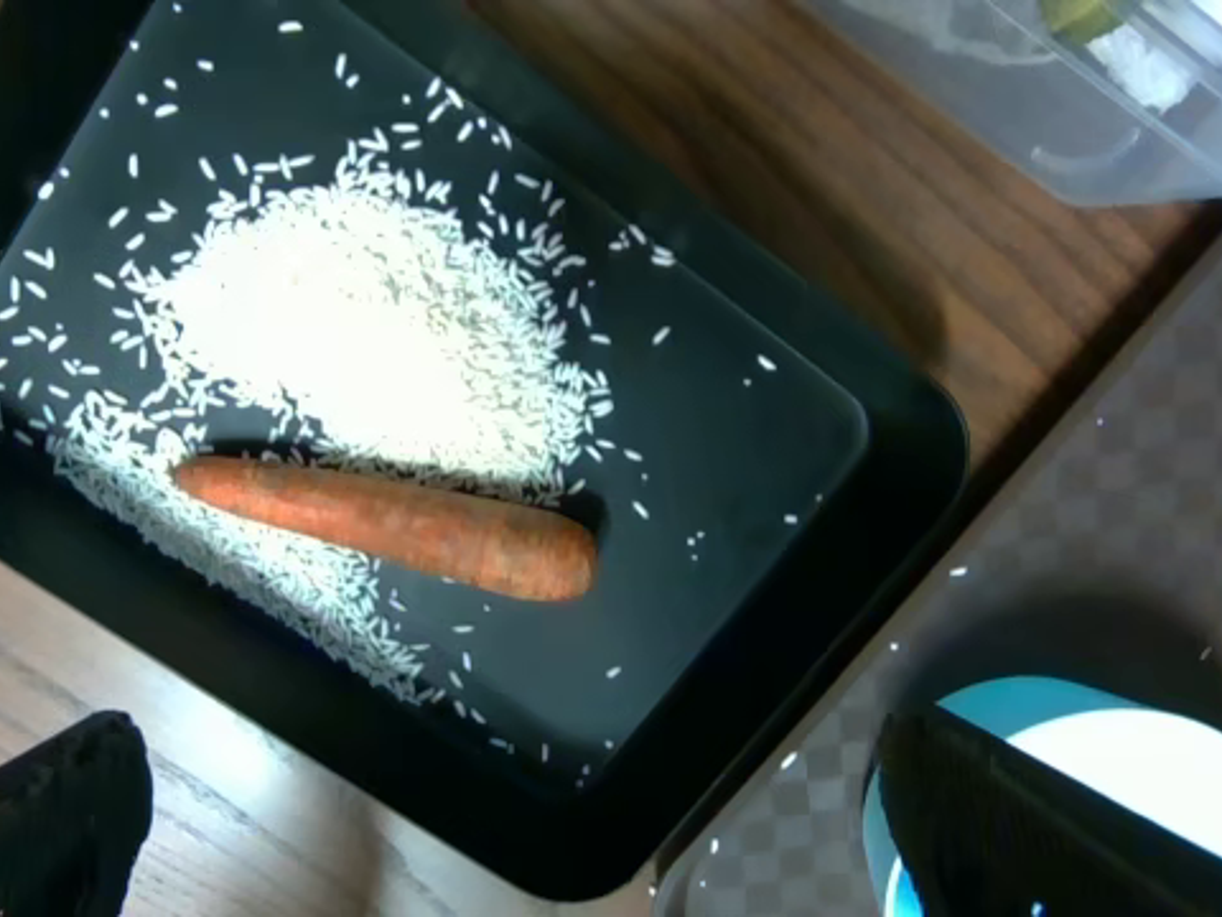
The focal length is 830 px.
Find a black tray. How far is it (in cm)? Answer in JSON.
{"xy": [787, 589], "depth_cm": 25.9}
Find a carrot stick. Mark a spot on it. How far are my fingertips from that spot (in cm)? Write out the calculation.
Where the fingertips would meet: pixel (500, 752), depth ≈ 9.5 cm
Carrot stick: pixel (510, 548), depth ≈ 23.9 cm
Forward = object depth - fingertip depth = 23.9 - 9.5 = 14.4 cm
Right of the fingertips ≈ 0.1 cm
Down from the fingertips ≈ -0.8 cm
Total distance = sqrt(forward^2 + right^2 + down^2) = sqrt(14.4^2 + 0.1^2 + (-0.8)^2) = 14.4 cm
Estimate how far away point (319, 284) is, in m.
0.246
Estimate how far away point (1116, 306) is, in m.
0.253
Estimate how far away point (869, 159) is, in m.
0.245
